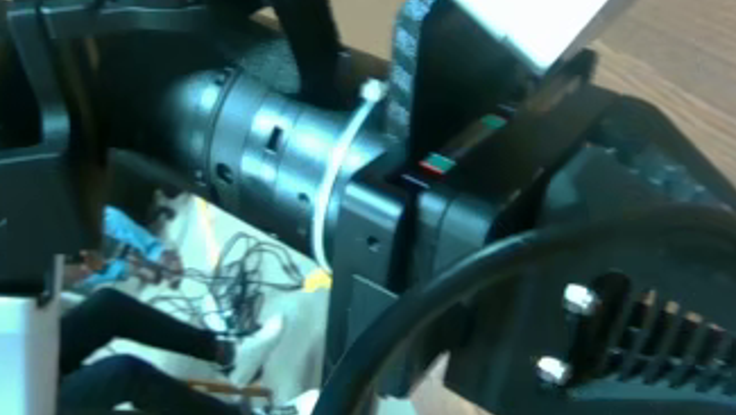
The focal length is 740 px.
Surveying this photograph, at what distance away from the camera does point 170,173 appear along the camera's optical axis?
206 millimetres

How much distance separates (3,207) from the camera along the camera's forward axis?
0.19m

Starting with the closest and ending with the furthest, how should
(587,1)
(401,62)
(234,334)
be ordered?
(587,1), (401,62), (234,334)

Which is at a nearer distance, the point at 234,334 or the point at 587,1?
the point at 587,1

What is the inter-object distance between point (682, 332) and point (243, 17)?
126 mm

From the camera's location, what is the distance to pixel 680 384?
0.524 feet

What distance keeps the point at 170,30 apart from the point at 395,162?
3.16 inches

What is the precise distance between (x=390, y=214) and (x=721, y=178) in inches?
2.95

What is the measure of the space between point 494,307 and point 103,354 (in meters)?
2.19

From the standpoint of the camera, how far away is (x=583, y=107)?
17.1 centimetres

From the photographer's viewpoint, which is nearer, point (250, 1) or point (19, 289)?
point (250, 1)

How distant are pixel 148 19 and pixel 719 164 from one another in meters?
0.58

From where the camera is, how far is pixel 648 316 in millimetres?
164

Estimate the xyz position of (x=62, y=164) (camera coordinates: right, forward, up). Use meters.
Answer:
(-0.078, 0.183, 0.011)

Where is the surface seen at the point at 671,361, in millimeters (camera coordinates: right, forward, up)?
(65, 161, -33)

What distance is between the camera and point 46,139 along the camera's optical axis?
18.5 centimetres

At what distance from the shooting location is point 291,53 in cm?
18.1

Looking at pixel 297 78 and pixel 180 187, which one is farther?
pixel 180 187

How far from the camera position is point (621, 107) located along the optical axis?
17.1cm

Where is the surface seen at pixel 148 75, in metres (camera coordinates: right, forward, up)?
(-0.060, 0.197, 0.036)

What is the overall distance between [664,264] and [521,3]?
0.06 metres

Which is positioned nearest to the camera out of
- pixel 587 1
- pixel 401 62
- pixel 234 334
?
pixel 587 1

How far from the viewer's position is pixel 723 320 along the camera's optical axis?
0.478 ft
